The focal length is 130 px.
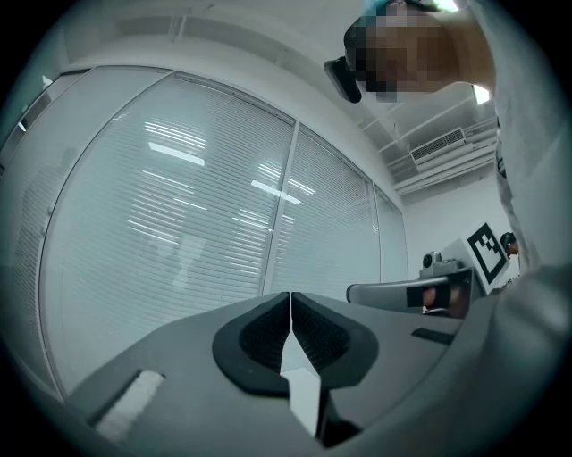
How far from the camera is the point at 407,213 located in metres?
1.84

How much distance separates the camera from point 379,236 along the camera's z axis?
115.4cm

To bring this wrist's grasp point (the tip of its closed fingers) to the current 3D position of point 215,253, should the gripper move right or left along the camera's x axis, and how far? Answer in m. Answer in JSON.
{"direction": "left", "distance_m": 0.288}

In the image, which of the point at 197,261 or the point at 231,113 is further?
the point at 231,113

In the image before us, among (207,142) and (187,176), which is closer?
(187,176)

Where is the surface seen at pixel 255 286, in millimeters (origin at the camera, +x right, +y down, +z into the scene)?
(-136, 245, 533)

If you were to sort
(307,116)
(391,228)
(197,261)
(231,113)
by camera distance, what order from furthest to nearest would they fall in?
(391,228) → (307,116) → (231,113) → (197,261)

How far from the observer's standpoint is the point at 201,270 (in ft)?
1.46

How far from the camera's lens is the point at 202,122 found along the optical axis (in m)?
0.56

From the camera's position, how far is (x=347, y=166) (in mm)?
1170

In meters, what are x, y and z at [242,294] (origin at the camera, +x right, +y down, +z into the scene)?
(-0.181, 0.269, 0.499)

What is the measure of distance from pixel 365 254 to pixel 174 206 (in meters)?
1.21

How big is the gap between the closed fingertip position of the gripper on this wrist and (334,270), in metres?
0.74

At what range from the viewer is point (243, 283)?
0.51 m

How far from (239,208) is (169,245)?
0.32 metres

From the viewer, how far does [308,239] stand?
721mm

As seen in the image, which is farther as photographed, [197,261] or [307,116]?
[307,116]

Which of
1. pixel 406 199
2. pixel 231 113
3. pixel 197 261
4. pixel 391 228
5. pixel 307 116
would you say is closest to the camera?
pixel 197 261

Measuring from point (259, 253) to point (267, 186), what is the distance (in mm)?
342

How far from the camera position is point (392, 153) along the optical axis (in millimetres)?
1883

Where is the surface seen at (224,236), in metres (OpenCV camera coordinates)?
(-0.255, 0.037, 0.519)

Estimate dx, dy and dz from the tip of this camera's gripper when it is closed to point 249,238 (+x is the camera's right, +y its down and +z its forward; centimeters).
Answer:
(-17.1, -0.6, 46.1)

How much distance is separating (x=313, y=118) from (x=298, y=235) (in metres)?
1.17

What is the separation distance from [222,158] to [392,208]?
205.2 centimetres

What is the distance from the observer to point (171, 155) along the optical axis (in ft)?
1.49

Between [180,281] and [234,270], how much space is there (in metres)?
0.21

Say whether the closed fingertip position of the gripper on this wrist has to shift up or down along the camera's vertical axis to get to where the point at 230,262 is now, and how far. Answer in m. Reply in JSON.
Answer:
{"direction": "down", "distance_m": 0.087}
